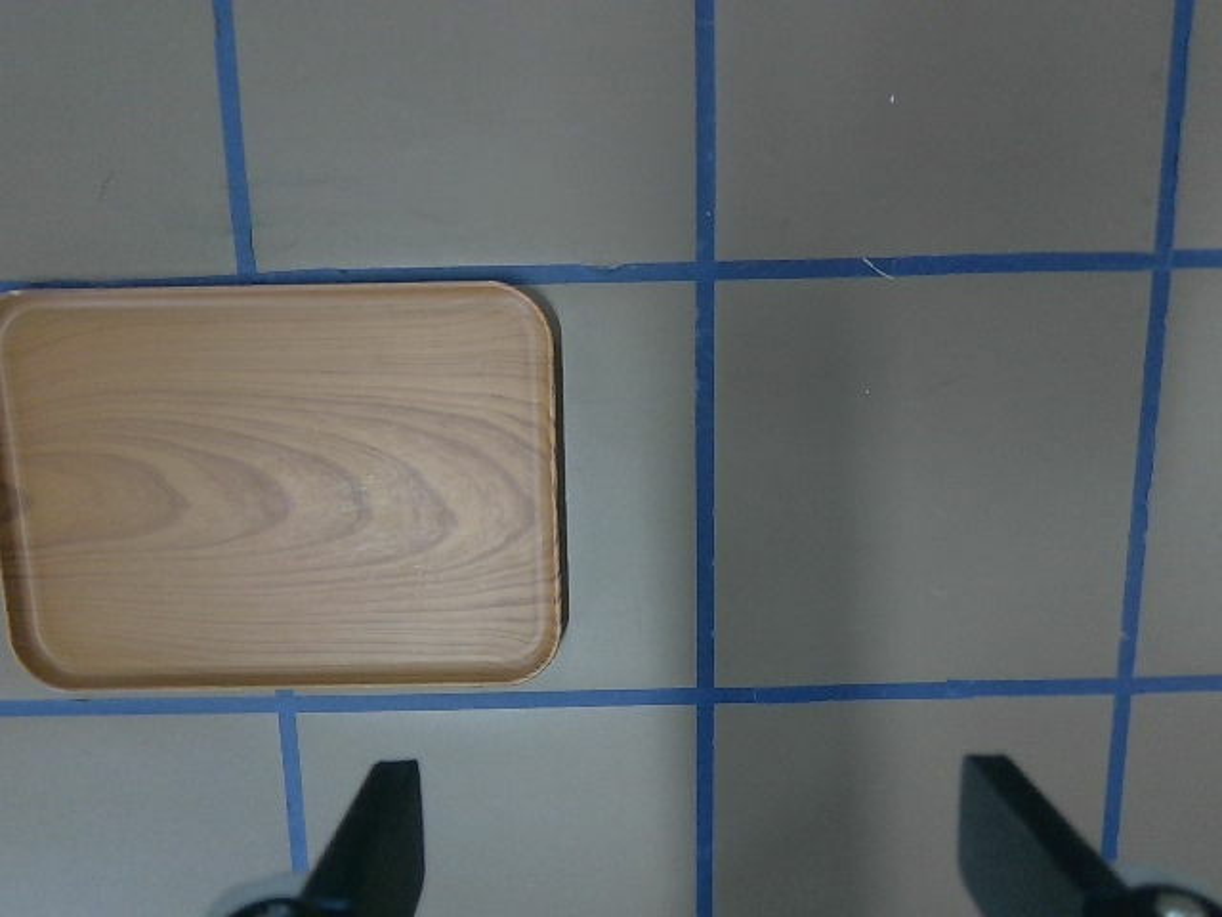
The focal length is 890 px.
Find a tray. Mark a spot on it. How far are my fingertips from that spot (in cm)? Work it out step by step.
Where the fingertips would meet: pixel (684, 779), depth ≈ 16.0 cm
Tray: pixel (273, 486), depth ≈ 48.9 cm
Forward = object depth - fingertip depth = 48.9 - 16.0 = 32.9 cm
Right of the fingertips ≈ -20.1 cm
Down from the fingertips ≈ -4.4 cm
Distance = √(forward² + right² + down²) = √(32.9² + (-20.1)² + (-4.4)²) = 38.8 cm
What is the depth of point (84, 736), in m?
0.516
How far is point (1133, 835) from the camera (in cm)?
52.9
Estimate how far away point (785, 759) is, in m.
0.519
